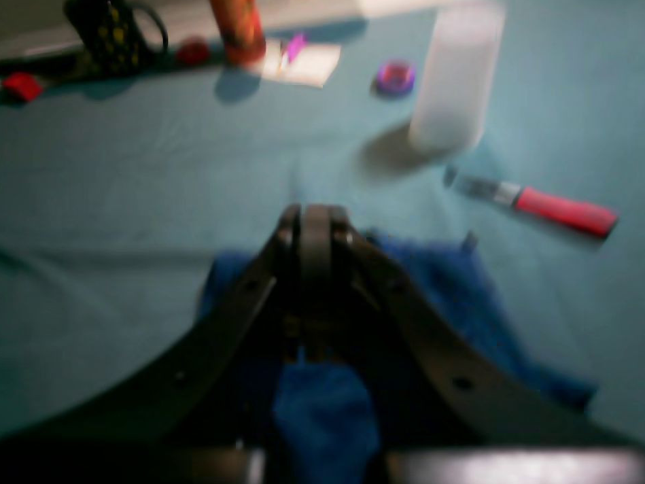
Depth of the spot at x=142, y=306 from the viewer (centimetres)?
That's 36.4cm.

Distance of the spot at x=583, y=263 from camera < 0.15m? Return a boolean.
False

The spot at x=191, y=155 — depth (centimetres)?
About 46.6cm.

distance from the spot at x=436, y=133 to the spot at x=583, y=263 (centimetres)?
Best guess: 19.7cm.

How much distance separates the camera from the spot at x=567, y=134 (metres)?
Estimated at 0.434m.

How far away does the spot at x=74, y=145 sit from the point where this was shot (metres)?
Close to 0.494m.

